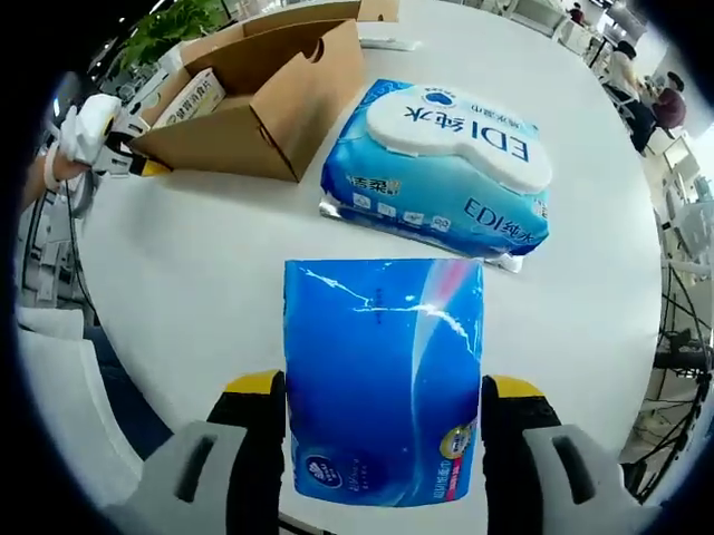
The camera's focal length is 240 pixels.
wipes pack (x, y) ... (446,168)
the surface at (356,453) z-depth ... 3.0 inches
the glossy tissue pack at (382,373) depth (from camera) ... 3.1 inches
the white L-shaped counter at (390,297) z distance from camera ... not in this picture
